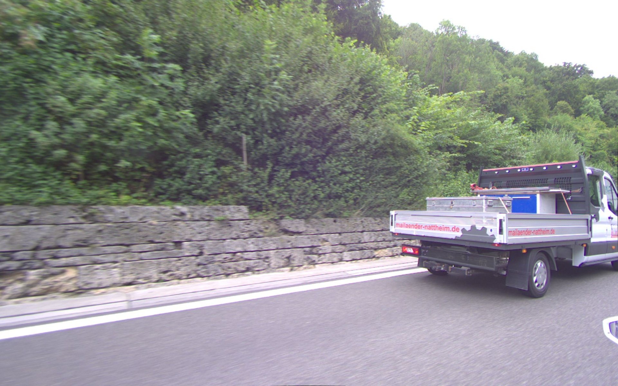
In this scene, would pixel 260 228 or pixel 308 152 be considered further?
pixel 308 152

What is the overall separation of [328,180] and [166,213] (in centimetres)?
375

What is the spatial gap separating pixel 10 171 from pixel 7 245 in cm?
116

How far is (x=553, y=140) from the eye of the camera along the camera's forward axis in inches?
1200

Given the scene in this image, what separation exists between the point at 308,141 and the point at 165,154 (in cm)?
330

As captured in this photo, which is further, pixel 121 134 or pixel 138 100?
pixel 138 100

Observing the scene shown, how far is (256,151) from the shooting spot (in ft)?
24.1

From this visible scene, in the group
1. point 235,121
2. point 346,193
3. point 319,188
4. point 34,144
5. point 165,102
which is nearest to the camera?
point 34,144

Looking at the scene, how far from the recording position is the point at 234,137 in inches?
280

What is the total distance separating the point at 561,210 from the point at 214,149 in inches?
261

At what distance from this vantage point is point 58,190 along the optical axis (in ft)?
17.2

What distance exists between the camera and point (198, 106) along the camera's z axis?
22.3 ft

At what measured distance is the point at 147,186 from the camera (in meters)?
6.24

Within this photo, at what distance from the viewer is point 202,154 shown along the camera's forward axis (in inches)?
255

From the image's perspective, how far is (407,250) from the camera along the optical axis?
16.1 ft

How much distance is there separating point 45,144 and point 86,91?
3.63 feet

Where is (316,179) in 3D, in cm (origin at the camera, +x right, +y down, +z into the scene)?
(12, -39, 789)

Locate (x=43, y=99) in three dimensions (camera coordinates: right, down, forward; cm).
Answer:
(-454, -157, 538)

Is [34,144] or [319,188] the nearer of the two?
[34,144]

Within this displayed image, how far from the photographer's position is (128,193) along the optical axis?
574cm

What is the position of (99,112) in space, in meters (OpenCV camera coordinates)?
(-3.76, -1.43, 5.64)

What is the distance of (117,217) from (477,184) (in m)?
6.38

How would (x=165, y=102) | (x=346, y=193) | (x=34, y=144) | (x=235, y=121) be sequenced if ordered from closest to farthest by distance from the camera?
(x=34, y=144) → (x=165, y=102) → (x=235, y=121) → (x=346, y=193)
